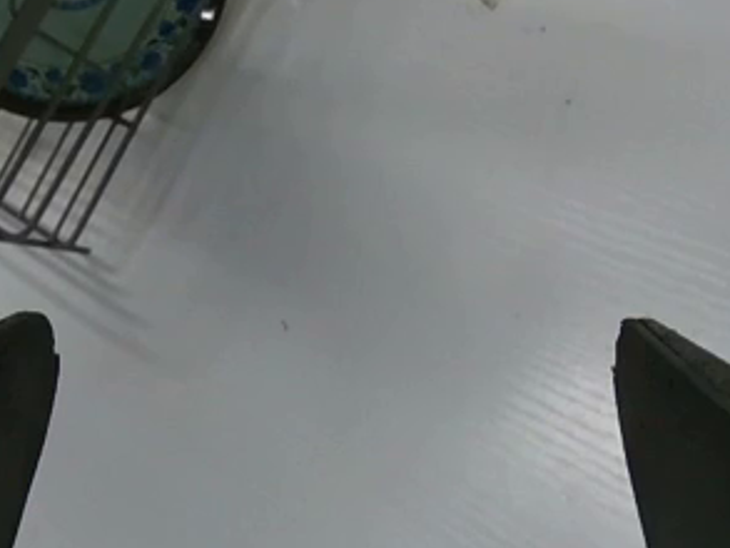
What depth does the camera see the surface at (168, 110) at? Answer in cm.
46.3 cm

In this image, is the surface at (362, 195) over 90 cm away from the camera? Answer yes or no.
no

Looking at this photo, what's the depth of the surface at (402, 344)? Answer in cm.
36.0 cm

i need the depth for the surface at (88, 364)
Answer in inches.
17.3 in

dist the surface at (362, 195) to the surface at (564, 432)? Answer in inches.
5.0 in

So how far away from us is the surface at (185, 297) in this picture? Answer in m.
0.421 m

